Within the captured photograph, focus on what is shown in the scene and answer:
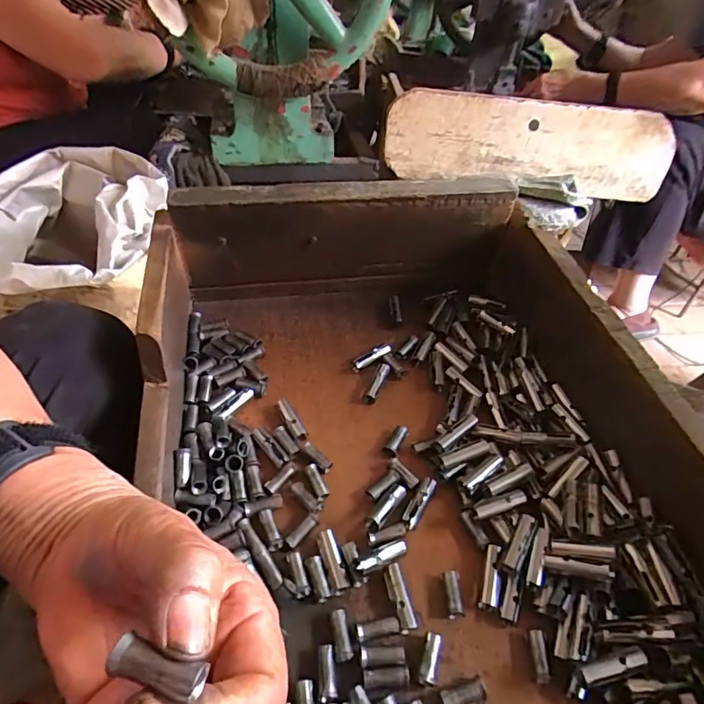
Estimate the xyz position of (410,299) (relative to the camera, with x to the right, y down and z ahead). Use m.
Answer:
(0.062, -0.055, 0.509)

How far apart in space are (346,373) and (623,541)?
23.3 centimetres

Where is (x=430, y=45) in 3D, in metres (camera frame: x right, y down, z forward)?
(0.307, -1.192, 1.863)

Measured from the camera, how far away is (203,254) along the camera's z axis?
43.1 cm

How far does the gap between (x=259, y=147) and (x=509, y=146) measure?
0.48 metres

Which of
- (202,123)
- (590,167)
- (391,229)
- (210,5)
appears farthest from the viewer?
(202,123)

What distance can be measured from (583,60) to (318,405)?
1.65 meters

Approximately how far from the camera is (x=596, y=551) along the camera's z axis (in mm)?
288

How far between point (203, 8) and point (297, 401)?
0.61 metres

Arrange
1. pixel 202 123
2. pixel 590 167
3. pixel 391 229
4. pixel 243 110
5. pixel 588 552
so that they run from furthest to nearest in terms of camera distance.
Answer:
pixel 202 123 → pixel 590 167 → pixel 243 110 → pixel 391 229 → pixel 588 552

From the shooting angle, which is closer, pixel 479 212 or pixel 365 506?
pixel 365 506

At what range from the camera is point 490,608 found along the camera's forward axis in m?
0.29

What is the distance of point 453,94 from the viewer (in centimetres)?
89.1

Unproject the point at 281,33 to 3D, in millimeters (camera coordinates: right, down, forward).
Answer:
(-115, -517, 778)

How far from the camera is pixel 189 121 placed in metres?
1.06

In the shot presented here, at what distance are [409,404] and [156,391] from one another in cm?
19.6

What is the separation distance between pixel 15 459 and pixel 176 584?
0.13 metres

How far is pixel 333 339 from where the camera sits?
17.77 inches

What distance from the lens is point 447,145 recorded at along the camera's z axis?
0.94 meters

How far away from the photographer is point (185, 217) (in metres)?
0.40

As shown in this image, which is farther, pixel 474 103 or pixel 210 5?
pixel 474 103

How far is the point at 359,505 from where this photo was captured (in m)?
0.34
